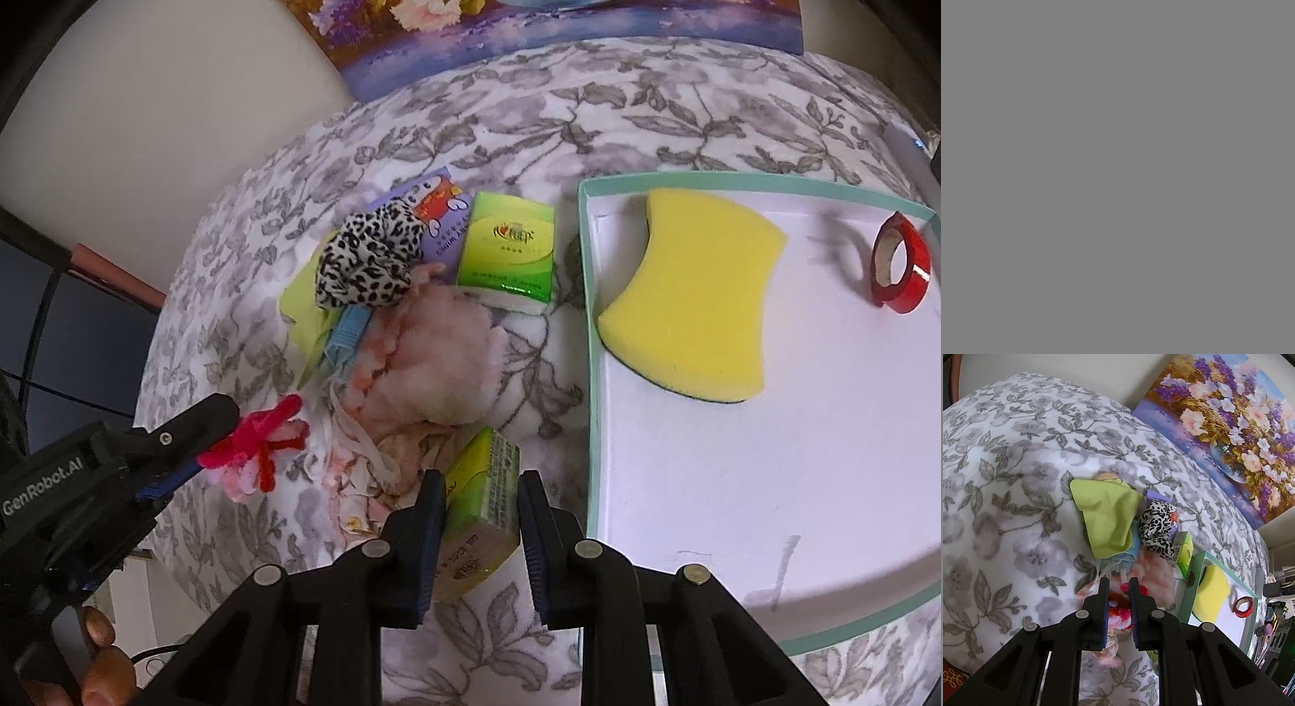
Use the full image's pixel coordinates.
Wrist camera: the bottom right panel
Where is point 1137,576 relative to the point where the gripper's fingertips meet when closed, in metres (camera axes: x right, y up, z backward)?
(0.025, -0.013, -0.064)

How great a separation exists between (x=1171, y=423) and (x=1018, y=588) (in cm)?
50.6

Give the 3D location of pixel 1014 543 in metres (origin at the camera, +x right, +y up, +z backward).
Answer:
(-0.131, -0.015, -0.179)

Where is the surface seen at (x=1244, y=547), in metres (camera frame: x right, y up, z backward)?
(0.388, -0.046, -0.404)

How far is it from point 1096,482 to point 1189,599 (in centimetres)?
23.2

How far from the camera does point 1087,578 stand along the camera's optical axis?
20.3 cm

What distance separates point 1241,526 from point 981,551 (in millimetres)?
645

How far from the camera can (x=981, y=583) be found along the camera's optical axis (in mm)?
144

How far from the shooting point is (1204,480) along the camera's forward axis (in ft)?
1.37

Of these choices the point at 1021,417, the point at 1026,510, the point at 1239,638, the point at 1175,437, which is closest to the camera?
the point at 1026,510

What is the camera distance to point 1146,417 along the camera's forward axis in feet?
1.29

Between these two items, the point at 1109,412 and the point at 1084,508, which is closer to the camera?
the point at 1084,508

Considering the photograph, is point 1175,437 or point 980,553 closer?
point 980,553

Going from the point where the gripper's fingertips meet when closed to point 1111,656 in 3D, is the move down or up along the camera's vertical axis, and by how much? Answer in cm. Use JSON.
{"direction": "down", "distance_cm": 9.6}

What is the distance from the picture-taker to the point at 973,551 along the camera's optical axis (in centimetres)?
15.1

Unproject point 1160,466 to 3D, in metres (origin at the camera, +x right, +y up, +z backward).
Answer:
(0.093, 0.145, -0.348)

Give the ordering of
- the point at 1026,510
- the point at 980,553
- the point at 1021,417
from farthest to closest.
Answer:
the point at 1021,417
the point at 1026,510
the point at 980,553

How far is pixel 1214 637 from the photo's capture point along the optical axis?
0.181 feet

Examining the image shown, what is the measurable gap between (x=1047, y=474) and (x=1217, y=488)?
46.4 cm

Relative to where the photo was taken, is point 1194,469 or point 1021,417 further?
point 1194,469

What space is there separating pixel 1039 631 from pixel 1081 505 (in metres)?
0.18

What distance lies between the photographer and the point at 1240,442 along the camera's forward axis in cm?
32.5

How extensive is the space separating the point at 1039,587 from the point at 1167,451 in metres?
0.41

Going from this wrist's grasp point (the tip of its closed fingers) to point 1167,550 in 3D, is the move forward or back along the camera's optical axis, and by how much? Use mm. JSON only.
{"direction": "forward", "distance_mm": 48}

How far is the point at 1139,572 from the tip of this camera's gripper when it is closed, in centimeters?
7.2

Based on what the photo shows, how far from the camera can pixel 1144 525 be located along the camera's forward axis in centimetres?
20.7

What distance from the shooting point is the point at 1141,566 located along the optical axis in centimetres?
20.1
